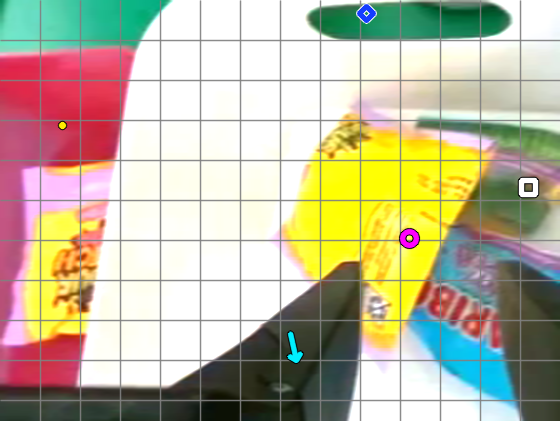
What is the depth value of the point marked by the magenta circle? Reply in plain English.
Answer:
The point marked by the magenta circle appears at a camera distance of 5.5 in.
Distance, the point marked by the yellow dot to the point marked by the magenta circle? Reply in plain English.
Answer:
Straight-line distance, the point marked by the yellow dot to the point marked by the magenta circle: 7.0 in.
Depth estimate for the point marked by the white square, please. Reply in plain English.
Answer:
In camera coordinates, the point marked by the white square has a depth of 5.8 in.
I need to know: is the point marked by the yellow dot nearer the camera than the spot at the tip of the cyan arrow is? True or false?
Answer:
false
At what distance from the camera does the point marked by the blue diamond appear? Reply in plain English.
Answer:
Looking through the camera, the point marked by the blue diamond is about 8.2 in away.
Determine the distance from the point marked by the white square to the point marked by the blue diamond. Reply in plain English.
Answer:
As the crow flies, the point marked by the white square to the point marked by the blue diamond is 4.0 in.
